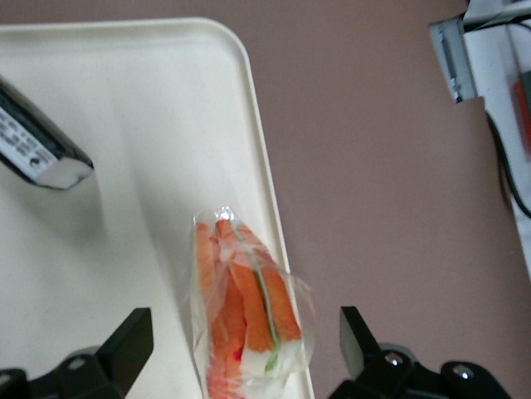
sandwich in frame:
Yes.
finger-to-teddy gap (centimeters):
No teddy in view.
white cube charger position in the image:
White cube charger not found.
